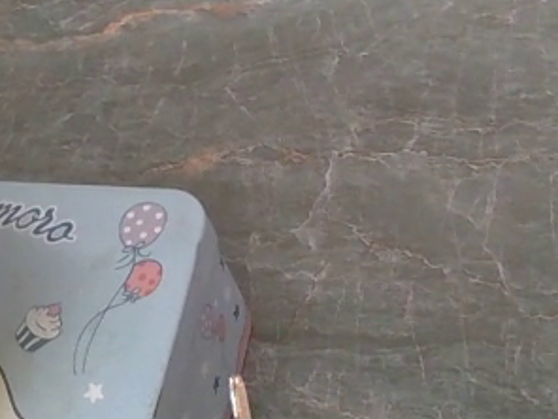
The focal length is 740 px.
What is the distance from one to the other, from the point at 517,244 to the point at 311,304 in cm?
8.4

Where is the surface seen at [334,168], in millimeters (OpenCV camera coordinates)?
(24, -17, 326)

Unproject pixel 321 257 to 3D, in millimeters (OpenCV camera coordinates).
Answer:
(17, 20, 302)

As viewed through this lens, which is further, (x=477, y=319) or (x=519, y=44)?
(x=519, y=44)

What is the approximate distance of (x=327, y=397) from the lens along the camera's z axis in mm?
268

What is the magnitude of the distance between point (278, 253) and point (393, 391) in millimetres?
77

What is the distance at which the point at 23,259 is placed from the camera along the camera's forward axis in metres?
0.23

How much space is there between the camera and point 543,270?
0.28 m

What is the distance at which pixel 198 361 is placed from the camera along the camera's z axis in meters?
0.23

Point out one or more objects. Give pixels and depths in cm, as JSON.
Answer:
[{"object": "tin", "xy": [14, 363], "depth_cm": 21.4}]

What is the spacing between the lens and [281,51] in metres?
0.37

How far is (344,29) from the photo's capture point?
0.37 meters

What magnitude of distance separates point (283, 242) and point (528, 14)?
0.16 metres

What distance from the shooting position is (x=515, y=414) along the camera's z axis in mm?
250

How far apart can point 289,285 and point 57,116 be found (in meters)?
0.16

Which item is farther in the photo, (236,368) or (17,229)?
(236,368)

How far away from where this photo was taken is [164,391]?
0.667 feet

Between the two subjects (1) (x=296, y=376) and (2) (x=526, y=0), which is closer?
(1) (x=296, y=376)
